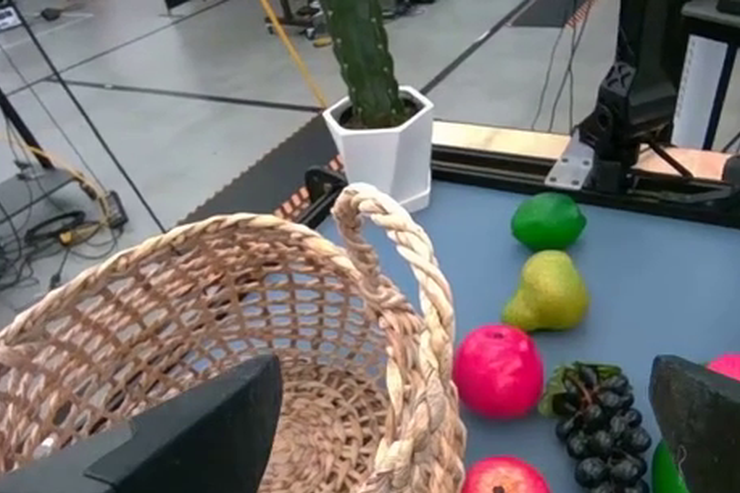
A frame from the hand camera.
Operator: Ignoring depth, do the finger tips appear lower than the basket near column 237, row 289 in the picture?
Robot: Yes.
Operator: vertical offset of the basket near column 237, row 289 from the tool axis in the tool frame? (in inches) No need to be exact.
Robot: The gripper's vertical error to the basket near column 237, row 289, expressed in its own frame, is 4 in down.
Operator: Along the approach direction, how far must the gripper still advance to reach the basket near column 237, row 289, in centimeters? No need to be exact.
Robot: 33 cm.
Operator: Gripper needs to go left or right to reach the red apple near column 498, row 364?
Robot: Right.
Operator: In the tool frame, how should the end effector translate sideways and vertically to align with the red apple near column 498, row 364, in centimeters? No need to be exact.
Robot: You'd move 6 cm to the right and 15 cm down.
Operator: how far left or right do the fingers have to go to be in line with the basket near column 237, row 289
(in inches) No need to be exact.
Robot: Looks like 7 in to the left.
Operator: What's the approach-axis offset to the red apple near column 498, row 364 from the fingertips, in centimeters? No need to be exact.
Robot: Around 30 cm to go.
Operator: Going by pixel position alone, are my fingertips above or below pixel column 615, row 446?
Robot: The fingertips appear above pixel column 615, row 446 in the picture.
